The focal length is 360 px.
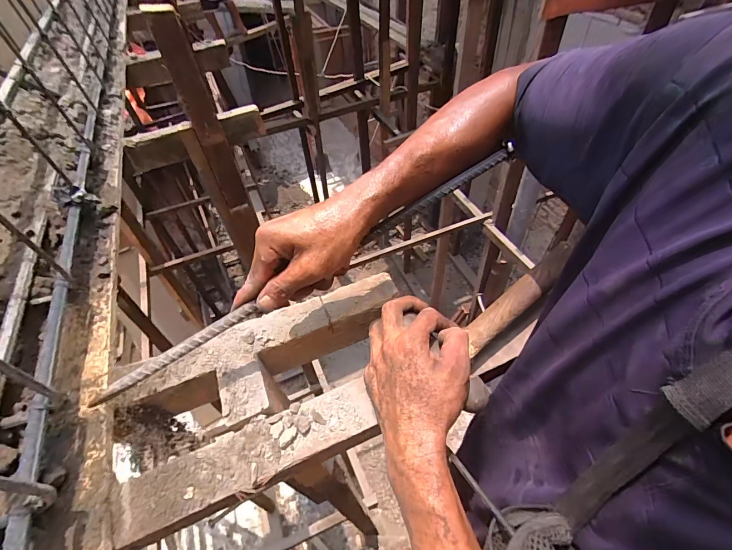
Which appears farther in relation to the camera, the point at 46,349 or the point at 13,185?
the point at 13,185

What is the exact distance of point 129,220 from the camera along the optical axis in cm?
181.3

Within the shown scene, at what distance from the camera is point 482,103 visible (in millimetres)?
360

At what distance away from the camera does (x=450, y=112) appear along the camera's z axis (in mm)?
367

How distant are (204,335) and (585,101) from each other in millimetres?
376

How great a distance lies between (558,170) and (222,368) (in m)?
0.387

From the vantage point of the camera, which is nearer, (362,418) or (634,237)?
(634,237)

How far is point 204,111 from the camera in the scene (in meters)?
0.697

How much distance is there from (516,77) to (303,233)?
0.265 meters

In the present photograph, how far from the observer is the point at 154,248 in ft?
6.559

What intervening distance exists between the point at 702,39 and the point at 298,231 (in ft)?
0.927

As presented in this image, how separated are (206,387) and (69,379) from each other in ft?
0.459

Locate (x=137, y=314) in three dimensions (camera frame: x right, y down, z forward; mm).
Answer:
(-1029, 179, 1612)

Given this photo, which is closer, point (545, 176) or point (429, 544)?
point (429, 544)

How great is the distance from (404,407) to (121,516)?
264mm

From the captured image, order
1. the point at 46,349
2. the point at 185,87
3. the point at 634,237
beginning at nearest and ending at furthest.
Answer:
the point at 634,237 → the point at 46,349 → the point at 185,87

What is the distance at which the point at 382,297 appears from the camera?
44.2cm

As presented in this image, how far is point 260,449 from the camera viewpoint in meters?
0.337

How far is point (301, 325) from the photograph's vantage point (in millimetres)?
422

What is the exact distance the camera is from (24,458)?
289 mm

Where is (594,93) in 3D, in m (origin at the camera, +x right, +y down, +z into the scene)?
(0.167, -0.133, 0.262)

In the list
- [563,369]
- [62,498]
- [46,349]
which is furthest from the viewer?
[46,349]

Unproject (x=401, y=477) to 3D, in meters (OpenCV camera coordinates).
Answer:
(0.029, 0.165, 0.291)
